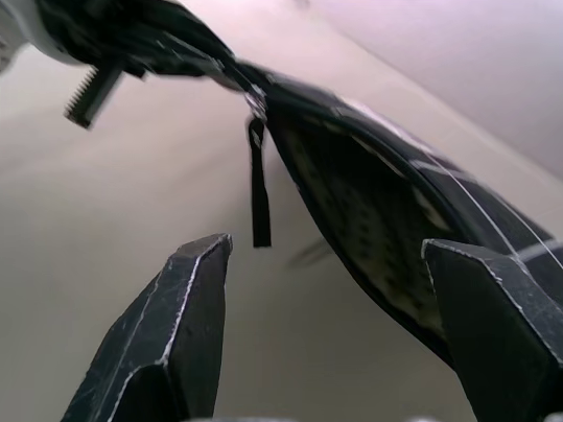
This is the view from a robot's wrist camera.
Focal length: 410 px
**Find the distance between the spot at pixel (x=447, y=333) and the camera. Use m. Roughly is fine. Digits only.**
0.09

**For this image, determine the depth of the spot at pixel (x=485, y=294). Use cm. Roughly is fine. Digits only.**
7

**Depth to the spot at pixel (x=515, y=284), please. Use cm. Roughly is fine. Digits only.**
7

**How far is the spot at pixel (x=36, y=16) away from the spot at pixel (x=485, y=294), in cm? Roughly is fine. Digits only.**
22

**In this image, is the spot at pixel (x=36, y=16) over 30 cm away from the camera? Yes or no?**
No

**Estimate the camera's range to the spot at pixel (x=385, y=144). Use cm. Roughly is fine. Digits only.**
15

